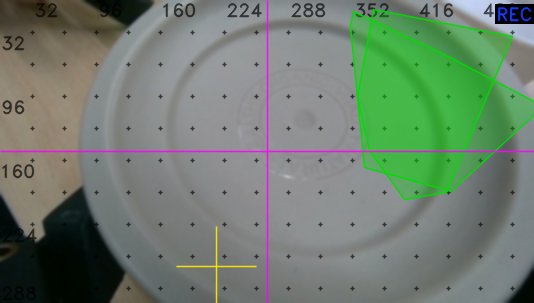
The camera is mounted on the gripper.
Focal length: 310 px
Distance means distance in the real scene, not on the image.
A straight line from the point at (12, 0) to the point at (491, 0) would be 0.345 m long.
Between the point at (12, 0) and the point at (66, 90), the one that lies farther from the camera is the point at (12, 0).
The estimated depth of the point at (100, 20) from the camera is 0.202 m.
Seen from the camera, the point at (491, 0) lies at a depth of 0.227 m.
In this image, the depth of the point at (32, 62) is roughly 0.181 m.
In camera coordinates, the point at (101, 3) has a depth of 0.175 m.
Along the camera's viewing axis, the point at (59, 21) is 0.200 m out.
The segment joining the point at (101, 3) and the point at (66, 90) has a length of 0.055 m.
